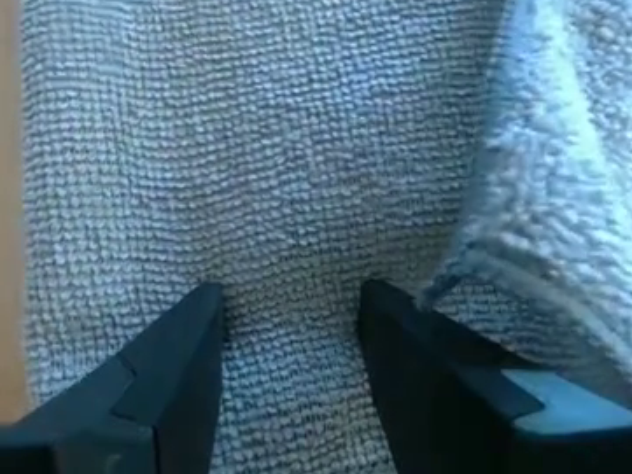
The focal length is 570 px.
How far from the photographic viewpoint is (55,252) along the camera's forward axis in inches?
3.91

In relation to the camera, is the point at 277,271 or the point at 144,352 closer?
the point at 144,352

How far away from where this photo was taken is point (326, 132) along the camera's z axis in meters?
0.112

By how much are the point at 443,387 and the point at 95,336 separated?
0.060 metres

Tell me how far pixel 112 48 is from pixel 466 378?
8.7 cm

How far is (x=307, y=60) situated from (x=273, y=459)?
7.6 centimetres

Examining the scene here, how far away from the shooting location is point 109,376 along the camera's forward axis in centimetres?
6.6

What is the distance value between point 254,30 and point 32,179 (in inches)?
2.08

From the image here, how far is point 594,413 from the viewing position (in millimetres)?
66

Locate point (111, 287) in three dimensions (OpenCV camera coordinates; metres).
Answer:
(-0.037, 0.009, 0.100)

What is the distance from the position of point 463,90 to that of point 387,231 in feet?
0.109

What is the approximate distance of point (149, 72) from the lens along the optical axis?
0.109 metres

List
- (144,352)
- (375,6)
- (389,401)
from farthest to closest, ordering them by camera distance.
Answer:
1. (375,6)
2. (389,401)
3. (144,352)

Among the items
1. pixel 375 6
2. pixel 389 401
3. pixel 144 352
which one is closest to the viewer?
pixel 144 352

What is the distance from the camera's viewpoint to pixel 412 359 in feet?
0.278

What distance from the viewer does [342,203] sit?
110 millimetres

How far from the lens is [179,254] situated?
10.5 cm

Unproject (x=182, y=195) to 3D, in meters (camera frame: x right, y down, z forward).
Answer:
(-0.026, -0.008, 0.106)

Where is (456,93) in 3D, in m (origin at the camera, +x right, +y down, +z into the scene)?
(0.028, -0.029, 0.117)

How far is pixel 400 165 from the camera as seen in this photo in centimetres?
11.3

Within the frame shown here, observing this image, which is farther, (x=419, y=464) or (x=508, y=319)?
(x=508, y=319)

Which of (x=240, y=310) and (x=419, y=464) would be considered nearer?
(x=419, y=464)

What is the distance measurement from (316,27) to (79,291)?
0.070 meters
